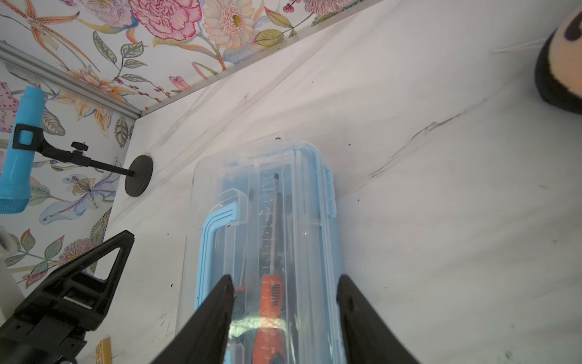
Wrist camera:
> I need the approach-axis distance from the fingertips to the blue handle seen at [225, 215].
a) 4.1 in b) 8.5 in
a)
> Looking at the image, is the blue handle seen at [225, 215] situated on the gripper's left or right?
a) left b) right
a)
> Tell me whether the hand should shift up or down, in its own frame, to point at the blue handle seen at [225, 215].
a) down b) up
a)
